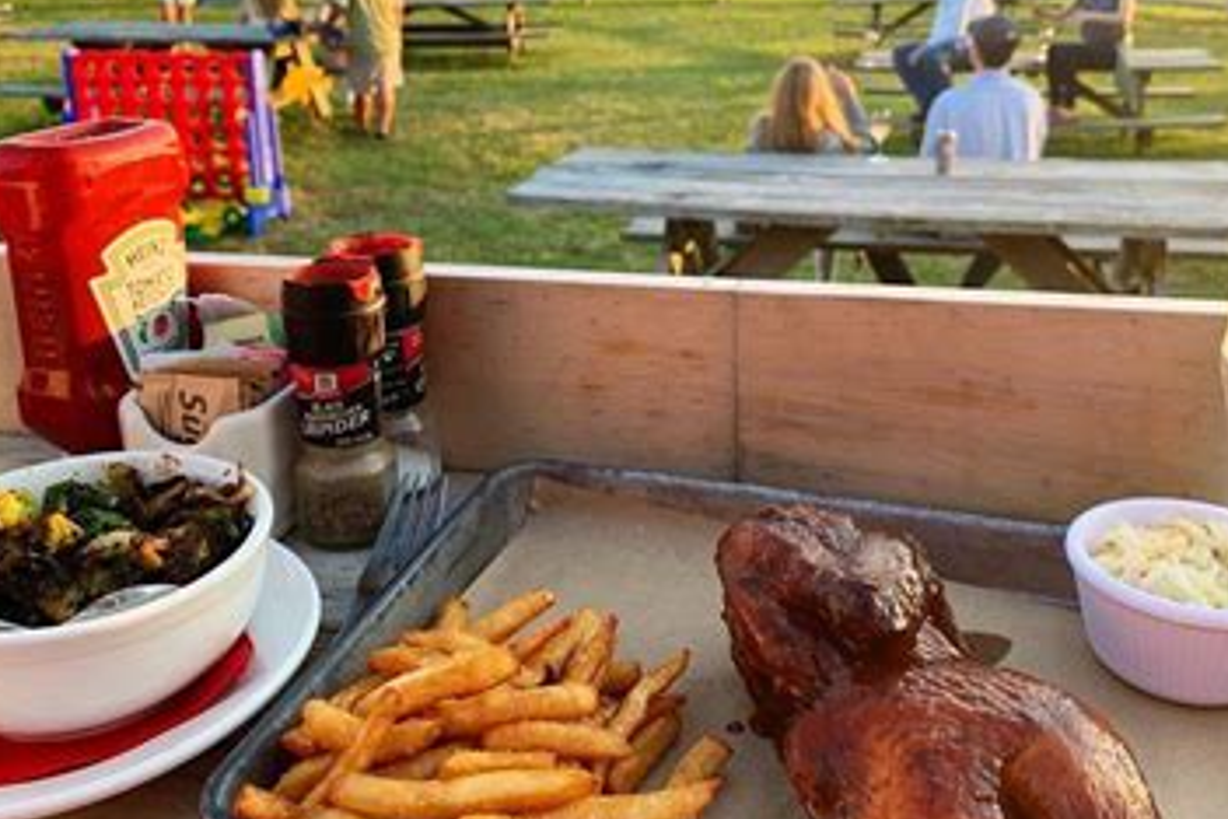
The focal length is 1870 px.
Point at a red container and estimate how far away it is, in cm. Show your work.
Position in the image: (89, 264)
Edge pixels: (78, 449), (99, 120)
Apparent size = √((99 − 78)² + (449 − 120)²) = 330 px
Actual size ≈ 16.5 cm
Distance = focal length × actual size ÷ apparent size = 1870 × 16.5 ÷ 330 = 93.5 cm
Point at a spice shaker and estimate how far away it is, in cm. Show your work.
Position in the image: (337, 400)
Edge pixels: (330, 260), (344, 547)
Apparent size = √((344 − 330)² + (547 − 260)²) = 287 px
Actual size ≈ 13.2 cm
Distance = focal length × actual size ÷ apparent size = 1870 × 13.2 ÷ 287 = 86.0 cm
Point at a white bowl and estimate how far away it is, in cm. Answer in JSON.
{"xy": [71, 652], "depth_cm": 68.1}
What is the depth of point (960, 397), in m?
0.928
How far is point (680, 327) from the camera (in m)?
0.957
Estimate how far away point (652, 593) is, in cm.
86.9
